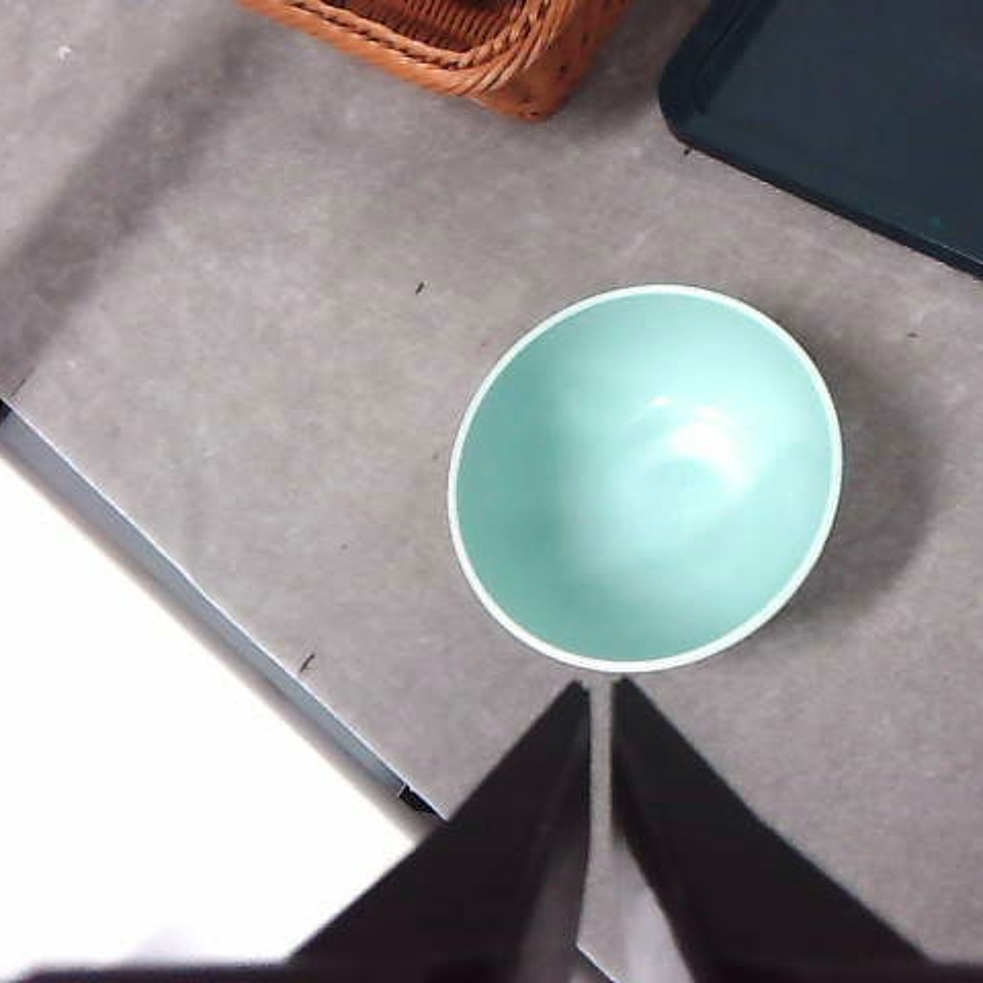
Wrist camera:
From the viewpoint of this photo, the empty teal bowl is 33 cm away.
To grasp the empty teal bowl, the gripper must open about 12 cm.
